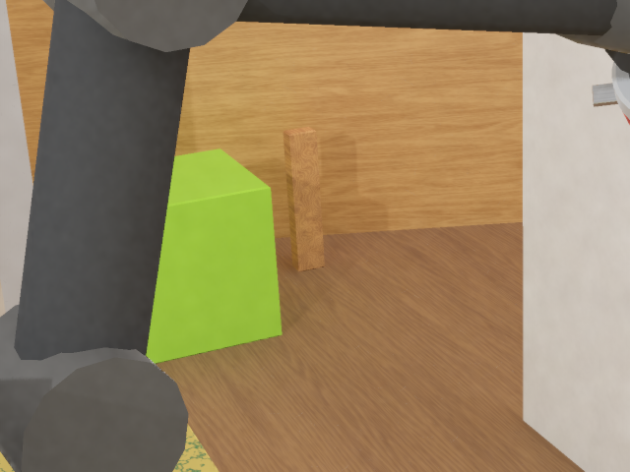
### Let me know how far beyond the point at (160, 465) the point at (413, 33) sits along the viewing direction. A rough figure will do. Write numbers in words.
nine feet

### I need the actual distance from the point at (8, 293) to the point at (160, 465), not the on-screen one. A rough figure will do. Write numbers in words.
seven feet

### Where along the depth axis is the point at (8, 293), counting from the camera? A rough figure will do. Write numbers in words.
nine feet

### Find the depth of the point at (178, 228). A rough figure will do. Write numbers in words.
nine feet

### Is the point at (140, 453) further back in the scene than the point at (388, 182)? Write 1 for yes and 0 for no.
0

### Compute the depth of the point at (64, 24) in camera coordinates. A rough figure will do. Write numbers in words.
two feet

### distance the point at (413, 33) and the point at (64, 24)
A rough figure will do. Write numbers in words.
nine feet

